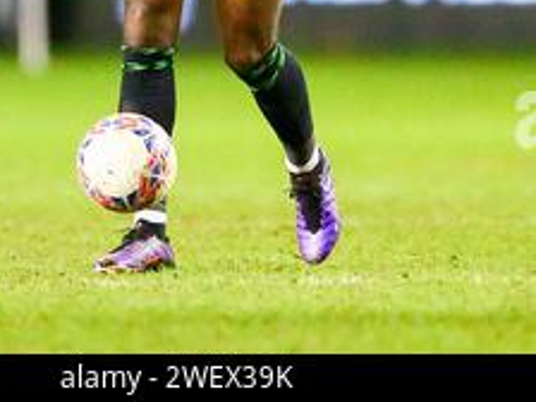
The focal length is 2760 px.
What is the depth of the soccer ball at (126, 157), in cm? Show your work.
Endpoints: (76, 163), (176, 163)
Physical size: about 26.8 cm
Size in the image = 176 - 76 = 100 px
Depth = focal length * physical size / size in the image = 2760 * 26.8 / 100 = 739.7 cm
